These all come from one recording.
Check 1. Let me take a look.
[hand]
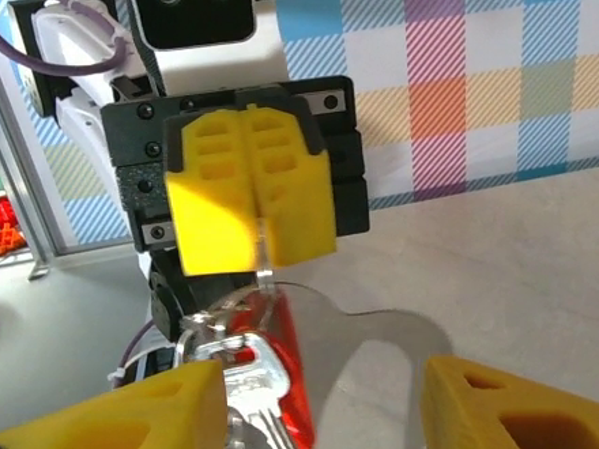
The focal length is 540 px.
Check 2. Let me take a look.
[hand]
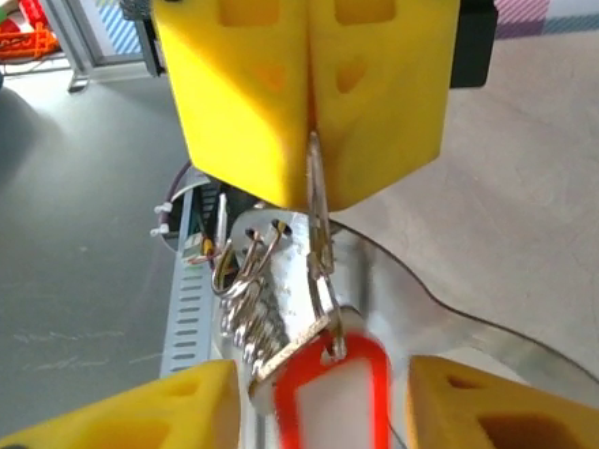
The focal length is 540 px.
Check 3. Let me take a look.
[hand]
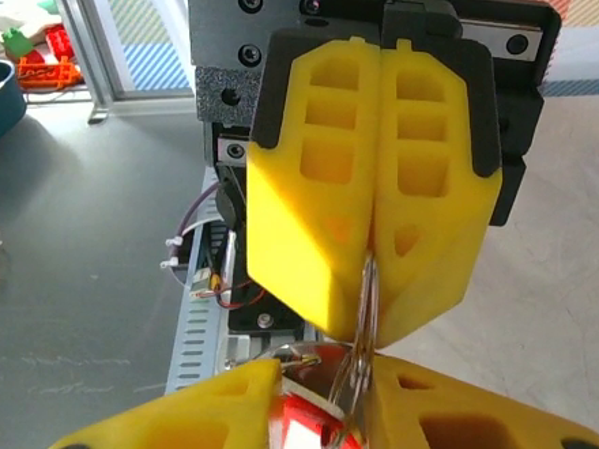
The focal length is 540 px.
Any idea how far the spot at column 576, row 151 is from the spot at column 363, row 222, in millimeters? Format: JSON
{"result_mm": 645}
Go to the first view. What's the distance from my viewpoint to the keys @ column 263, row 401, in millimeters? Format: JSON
{"result_mm": 147}
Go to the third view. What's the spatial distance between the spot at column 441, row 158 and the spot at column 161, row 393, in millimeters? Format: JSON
{"result_mm": 421}
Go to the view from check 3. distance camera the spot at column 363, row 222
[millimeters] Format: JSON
{"result_mm": 94}
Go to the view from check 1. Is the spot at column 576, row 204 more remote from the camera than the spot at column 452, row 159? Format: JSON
{"result": false}
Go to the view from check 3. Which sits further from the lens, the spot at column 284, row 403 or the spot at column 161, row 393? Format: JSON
{"result": "spot at column 161, row 393"}
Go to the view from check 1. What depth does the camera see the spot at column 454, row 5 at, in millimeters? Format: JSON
{"result_mm": 710}
